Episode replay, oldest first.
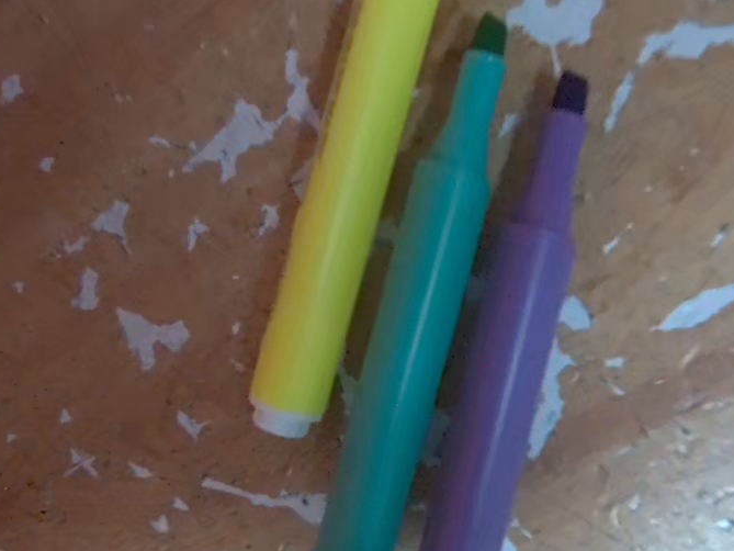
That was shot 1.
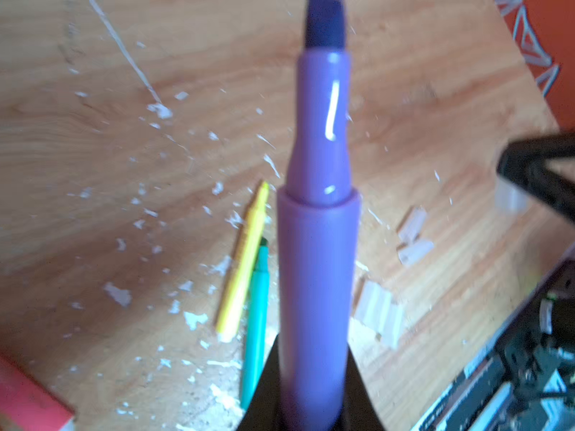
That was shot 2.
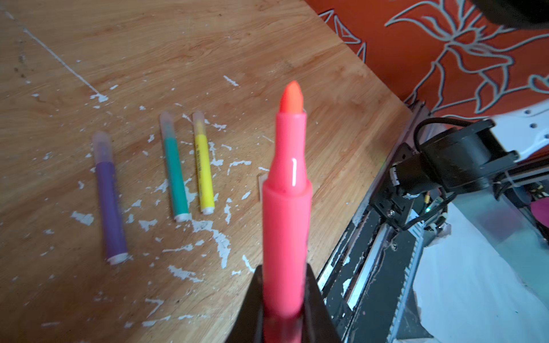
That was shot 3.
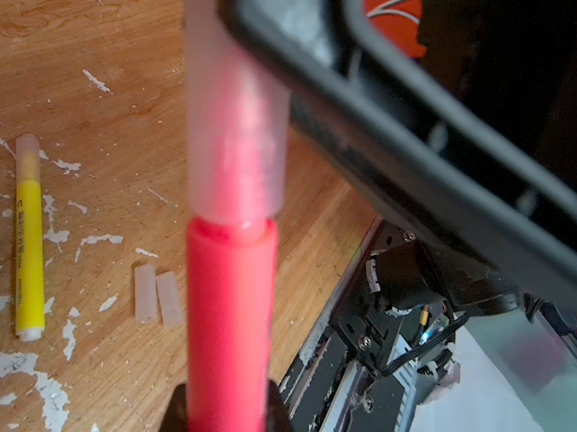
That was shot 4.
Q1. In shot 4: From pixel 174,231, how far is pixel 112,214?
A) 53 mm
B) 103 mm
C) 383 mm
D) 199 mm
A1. A

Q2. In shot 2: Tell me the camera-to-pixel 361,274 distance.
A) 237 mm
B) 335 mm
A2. A

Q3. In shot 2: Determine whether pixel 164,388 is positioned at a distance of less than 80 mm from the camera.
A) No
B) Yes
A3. A

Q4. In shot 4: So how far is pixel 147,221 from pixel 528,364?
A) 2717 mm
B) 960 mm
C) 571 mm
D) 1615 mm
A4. C

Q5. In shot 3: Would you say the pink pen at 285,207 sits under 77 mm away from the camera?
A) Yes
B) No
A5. A

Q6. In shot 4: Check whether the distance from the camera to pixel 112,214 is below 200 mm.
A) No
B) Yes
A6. A

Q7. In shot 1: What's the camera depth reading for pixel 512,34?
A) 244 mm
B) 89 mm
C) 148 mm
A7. C

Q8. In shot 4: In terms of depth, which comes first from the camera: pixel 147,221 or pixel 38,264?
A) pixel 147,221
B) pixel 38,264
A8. B

